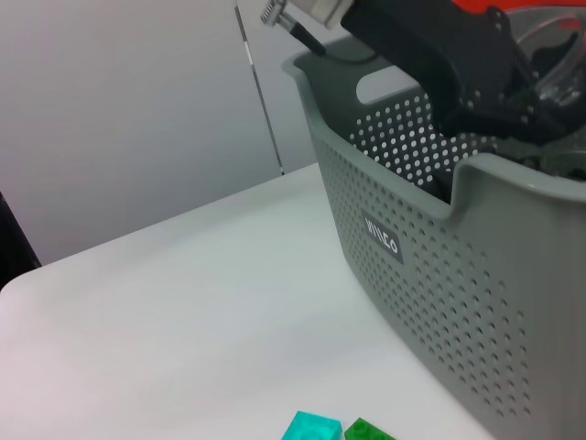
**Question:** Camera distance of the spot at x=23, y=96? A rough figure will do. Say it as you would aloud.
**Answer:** seventy-one centimetres

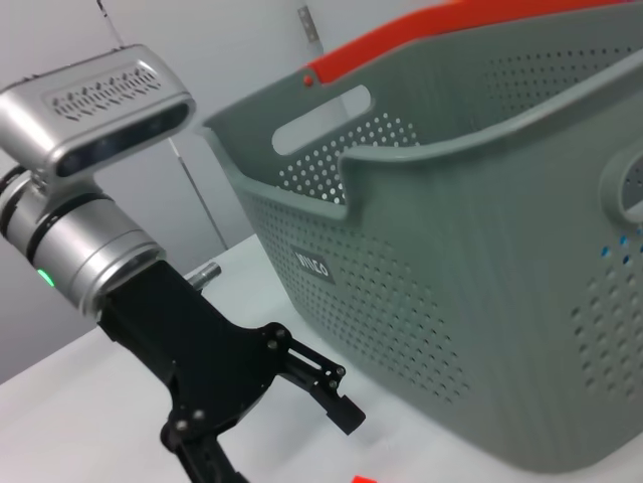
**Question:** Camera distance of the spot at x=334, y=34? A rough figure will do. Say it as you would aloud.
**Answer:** seventy-six centimetres

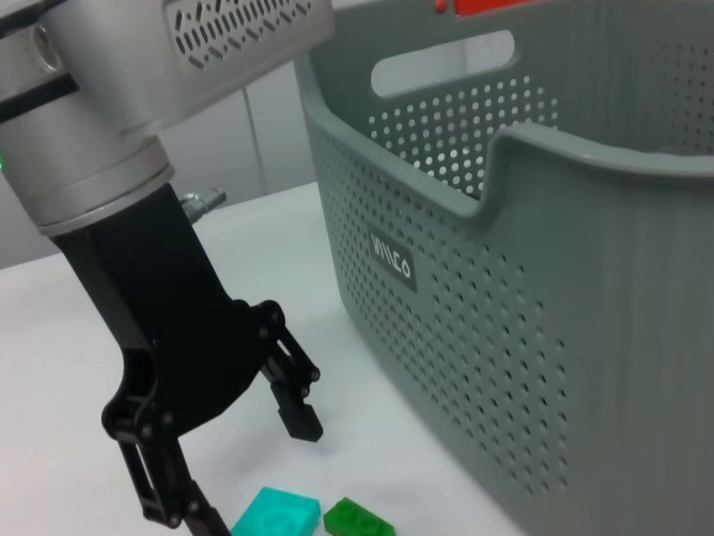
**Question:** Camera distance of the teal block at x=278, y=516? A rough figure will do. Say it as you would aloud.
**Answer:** thirty-five centimetres

